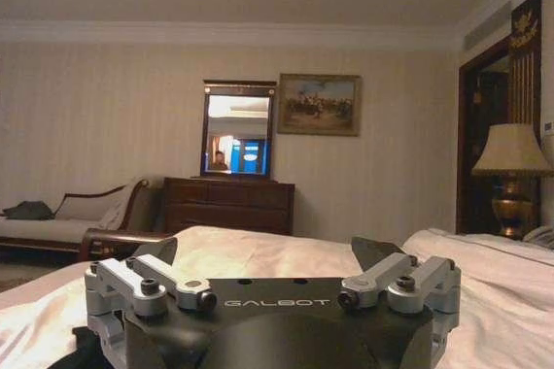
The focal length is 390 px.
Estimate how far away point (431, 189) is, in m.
3.458
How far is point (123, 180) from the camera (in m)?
3.707
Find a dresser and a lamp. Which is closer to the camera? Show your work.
Dresser: at (248, 205), depth ~ 314.5 cm
Lamp: at (511, 156), depth ~ 218.4 cm
Depths: 218.4 < 314.5
Closer: lamp
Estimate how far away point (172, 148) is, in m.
3.691
